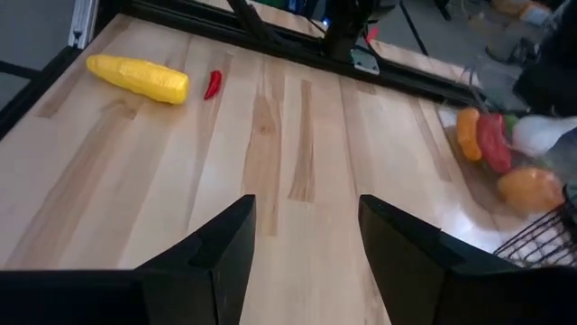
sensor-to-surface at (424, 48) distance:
2.919 m
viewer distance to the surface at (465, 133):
0.479 m
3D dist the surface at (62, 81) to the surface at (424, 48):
3.228 m
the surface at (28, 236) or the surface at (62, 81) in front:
the surface at (28, 236)
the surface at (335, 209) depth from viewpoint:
0.340 m
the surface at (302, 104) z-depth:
0.445 m
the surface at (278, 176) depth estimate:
0.346 m
